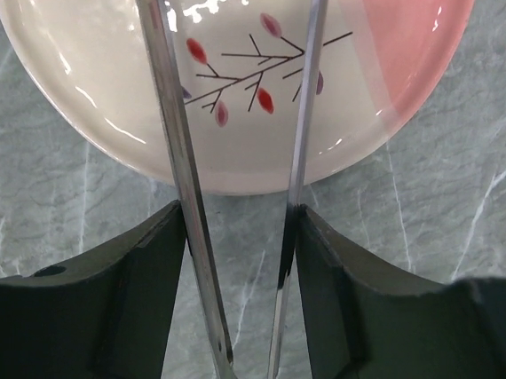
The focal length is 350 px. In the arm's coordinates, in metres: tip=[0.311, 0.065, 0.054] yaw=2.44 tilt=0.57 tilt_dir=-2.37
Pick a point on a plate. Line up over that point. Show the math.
Plate: at (400, 6)
Spot straight below the gripper: (239, 182)
Error right in the image ≈ 0.075 m
Error up in the image ≈ 0.085 m
Image right, in the arm's axes = (cos(yaw), sin(yaw)) = (cos(2.44), sin(2.44)) = (-0.764, 0.645)
Image up, in the arm's axes = (-sin(yaw), cos(yaw)) = (-0.645, -0.764)
Move = error right × image right + error up × image up = 0.075 × (-0.764, 0.645) + 0.085 × (-0.645, -0.764) = (-0.112, -0.017) m
Goal = tip + move = (0.311, 0.065) + (-0.112, -0.017) = (0.199, 0.048) m
Distance to move = √((-0.112)² + (-0.017)²) = 0.113 m
Lined up before the move (within 0.02 m)? 0.113 ≥ 0.02, so no
